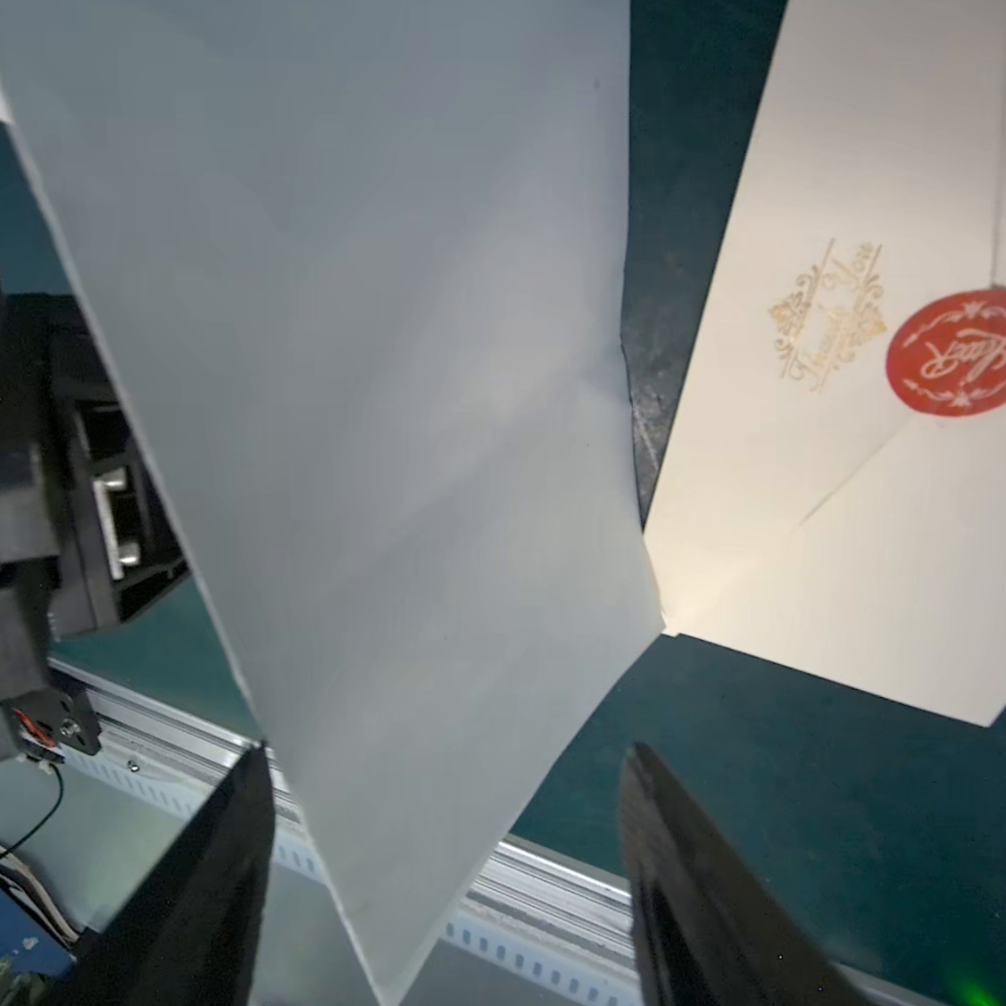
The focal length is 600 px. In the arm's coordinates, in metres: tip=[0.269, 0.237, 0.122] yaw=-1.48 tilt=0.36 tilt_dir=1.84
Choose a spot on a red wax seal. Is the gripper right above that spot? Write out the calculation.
Red wax seal: pixel (968, 352)
Going straight down, the gripper lands at: (565, 438)
Offset right in the image ≈ 0.090 m
Offset up in the image ≈ 0.040 m
Image right, in the arm's axes = (cos(yaw), sin(yaw)) = (cos(-1.48), sin(-1.48)) = (0.091, -0.996)
Image up, in the arm's axes = (-sin(yaw), cos(yaw)) = (0.996, 0.091)
Move = offset right × image right + offset up × image up = 0.090 × (0.091, -0.996) + 0.040 × (0.996, 0.091) = (0.048, -0.086) m
Goal = tip + move = (0.269, 0.237) + (0.048, -0.086) = (0.317, 0.151) m
Length of the move = √(0.048² + (-0.086)²) = 0.098 m
Lined up (within 0.02 m)? 0.098 ≥ 0.02, so no
